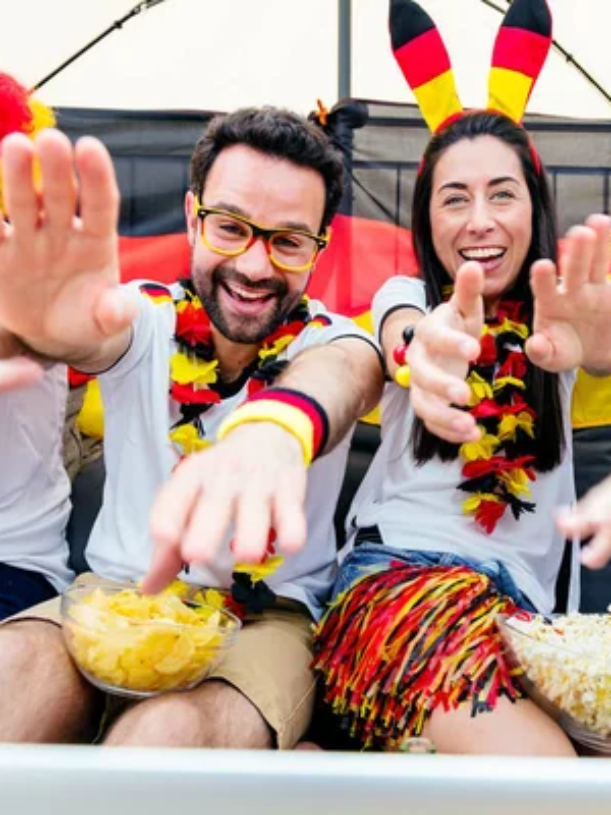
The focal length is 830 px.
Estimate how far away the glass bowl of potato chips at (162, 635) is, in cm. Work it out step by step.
Edges: (61, 615), (240, 628)
Real size: about 24.5 cm
Size in pixels = sqrt((240 - 61)^2 + (628 - 615)^2) = 179 px
Distance from the camera = focal length * real size / size in pixels = 830 * 24.5 / 179 = 113.6 cm
